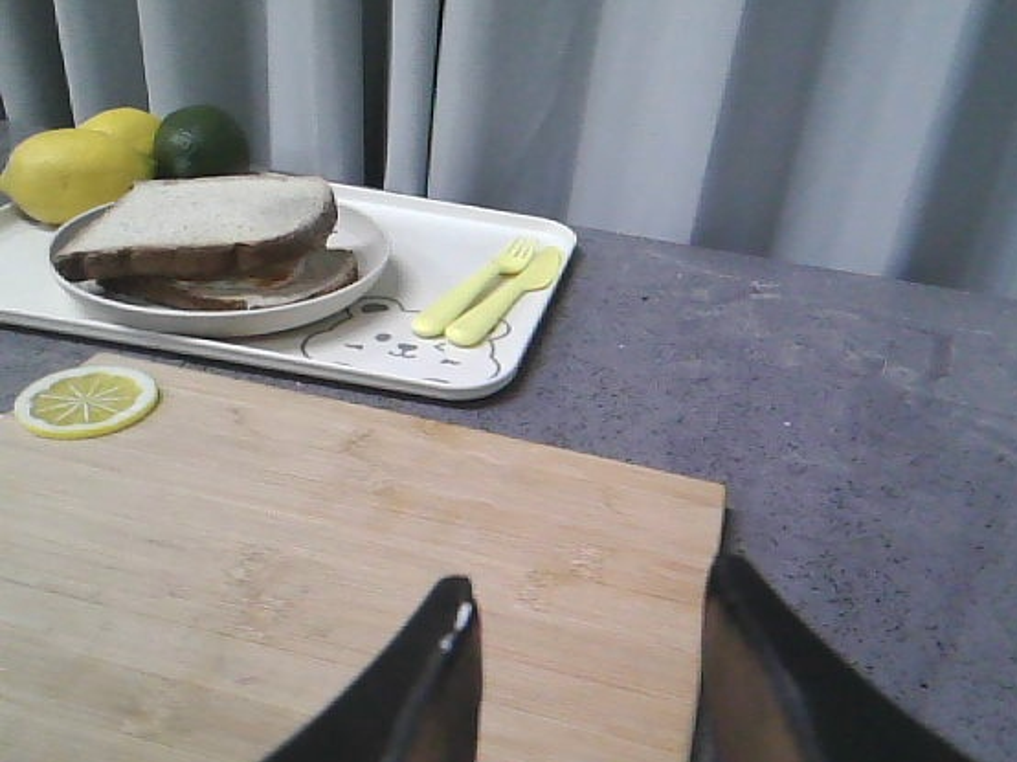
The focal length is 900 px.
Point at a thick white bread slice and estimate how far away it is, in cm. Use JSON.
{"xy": [230, 224], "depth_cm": 52.4}
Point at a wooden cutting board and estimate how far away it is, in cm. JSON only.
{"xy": [210, 562], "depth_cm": 34.9}
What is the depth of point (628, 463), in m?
0.461
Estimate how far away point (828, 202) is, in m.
0.717
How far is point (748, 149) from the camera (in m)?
0.710
